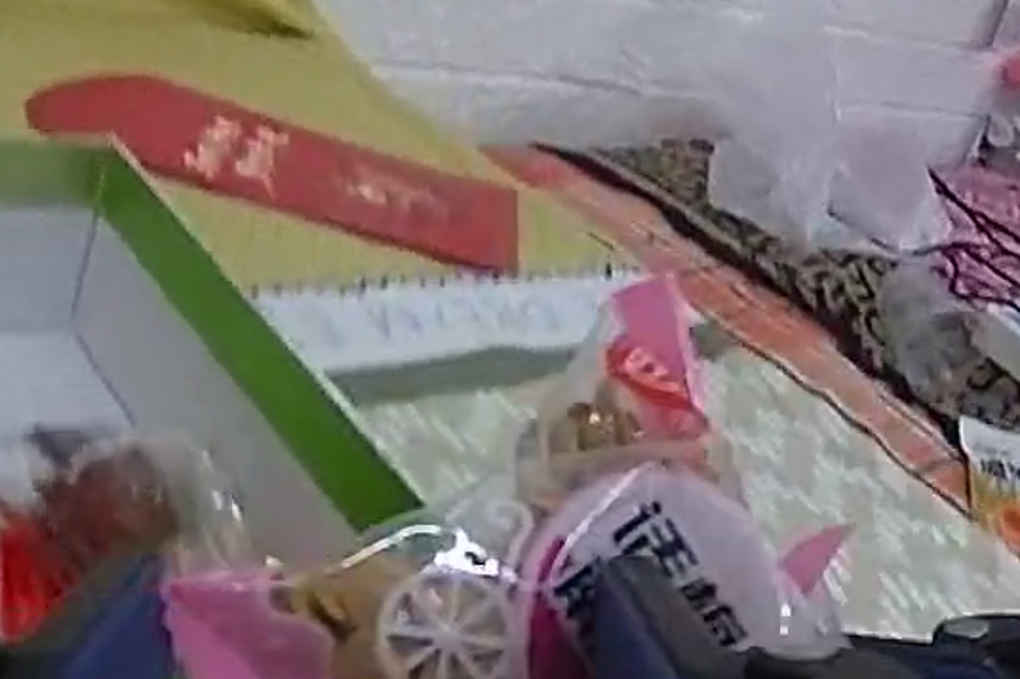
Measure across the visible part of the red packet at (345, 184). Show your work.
Actual size ~ 23.2 cm
Edges: (40, 89), (518, 238)
Size in pixels = sqrt((518 - 40)**2 + (238 - 89)**2) = 501 px
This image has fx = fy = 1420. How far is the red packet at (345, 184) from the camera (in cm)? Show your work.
Depth = focal length * actual size / size in pixels = 1420 * 23.2 / 501 = 65.8 cm
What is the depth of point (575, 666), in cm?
14.5
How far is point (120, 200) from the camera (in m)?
0.43
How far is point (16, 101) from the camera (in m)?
0.62
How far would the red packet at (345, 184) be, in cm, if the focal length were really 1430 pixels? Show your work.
Depth = focal length * actual size / size in pixels = 1430 * 23.2 / 501 = 66.2 cm
